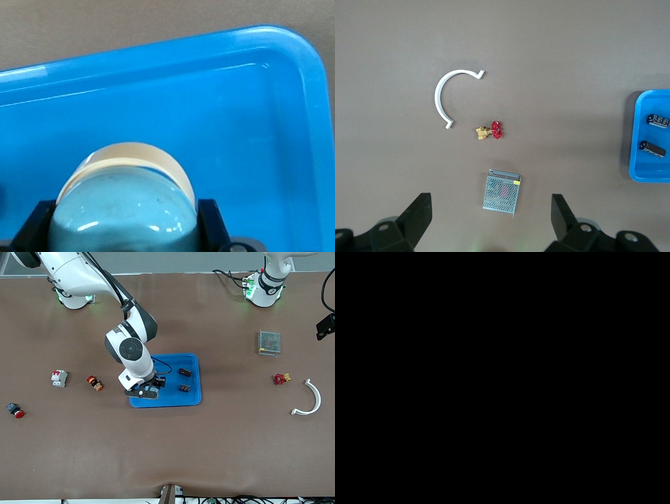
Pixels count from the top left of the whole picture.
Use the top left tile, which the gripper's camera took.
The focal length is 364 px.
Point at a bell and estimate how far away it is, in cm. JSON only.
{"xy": [122, 218], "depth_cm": 12.0}
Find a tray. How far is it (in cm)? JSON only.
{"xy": [297, 137], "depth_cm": 22.7}
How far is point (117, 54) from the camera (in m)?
0.214
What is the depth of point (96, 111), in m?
0.252
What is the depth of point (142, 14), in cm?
24.4
